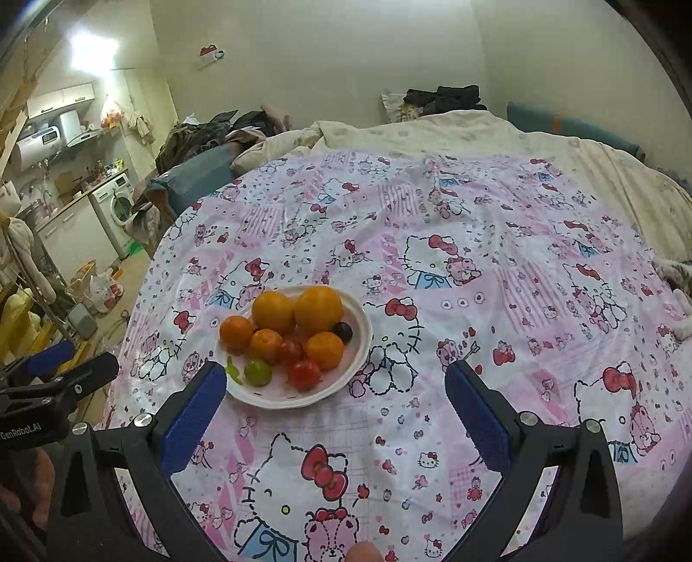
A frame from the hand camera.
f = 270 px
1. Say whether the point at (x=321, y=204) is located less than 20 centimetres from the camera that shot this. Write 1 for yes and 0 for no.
0
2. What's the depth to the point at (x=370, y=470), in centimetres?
The camera is 18.7 centimetres from the point at (x=370, y=470).
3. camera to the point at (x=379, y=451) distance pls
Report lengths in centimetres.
Roughly 19.8 centimetres.
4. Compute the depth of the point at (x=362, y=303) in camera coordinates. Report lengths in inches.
Depth: 14.0 inches.
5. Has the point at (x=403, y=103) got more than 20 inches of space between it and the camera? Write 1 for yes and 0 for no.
1
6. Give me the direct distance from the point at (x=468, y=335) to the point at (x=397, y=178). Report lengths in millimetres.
About 415 millimetres.
